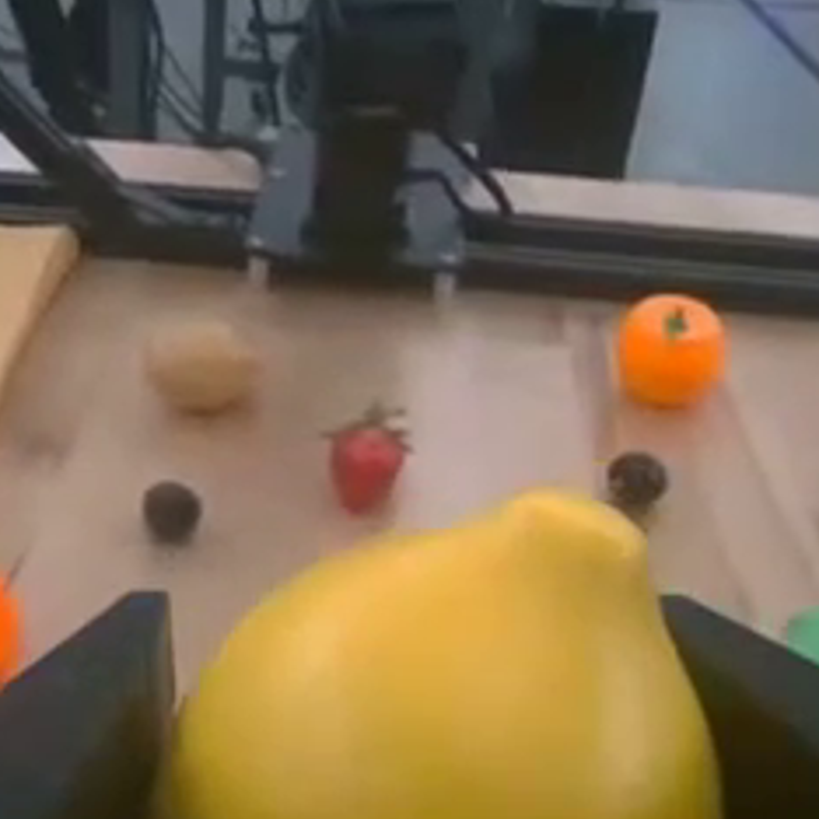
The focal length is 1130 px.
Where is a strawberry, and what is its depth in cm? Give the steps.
Location: (372, 439)
Edges: (369, 411), (369, 509)
Span in pixels = 509 - 411 = 98 px
Real span ≈ 4.3 cm
Depth = focal length · real span / span in pixels = 1130 · 4.3 / 98 = 49.6 cm
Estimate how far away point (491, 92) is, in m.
2.29
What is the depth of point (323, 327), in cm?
61.6
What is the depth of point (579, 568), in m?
0.08
